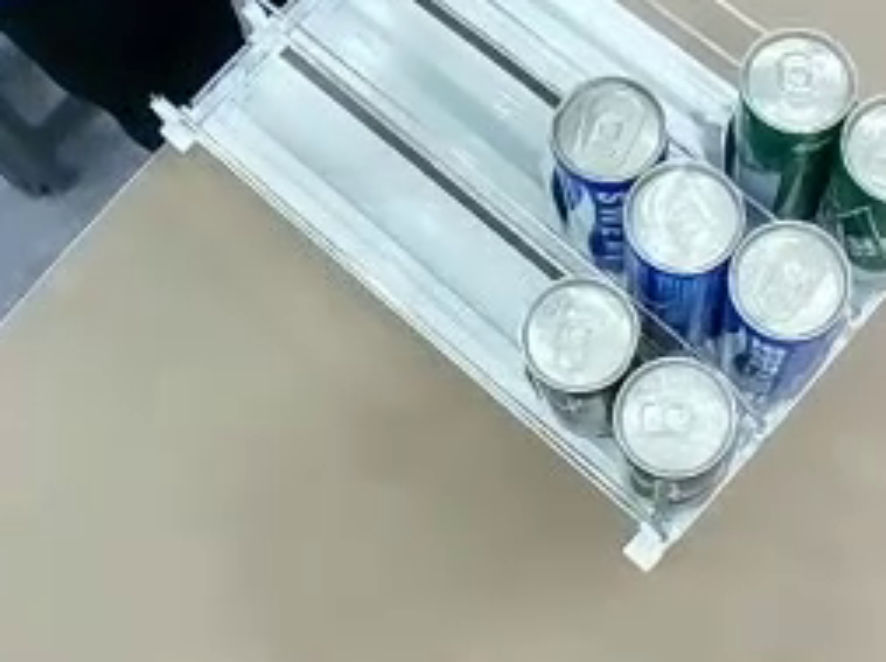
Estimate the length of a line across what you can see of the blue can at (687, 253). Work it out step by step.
True span: about 4.5 cm
Opposite edges: (628, 253), (733, 253)
Span in the image = 733 - 628 = 105 px
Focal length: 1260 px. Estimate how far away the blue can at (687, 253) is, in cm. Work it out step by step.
Distance from the camera = focal length * true span / span in the image = 1260 * 4.5 / 105 = 54.0 cm
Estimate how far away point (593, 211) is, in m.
0.575
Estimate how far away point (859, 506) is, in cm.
61.0
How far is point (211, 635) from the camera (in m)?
0.661
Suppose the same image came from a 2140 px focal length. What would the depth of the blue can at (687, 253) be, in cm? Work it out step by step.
Distance from the camera = focal length * true span / span in the image = 2140 * 4.5 / 105 = 91.7 cm
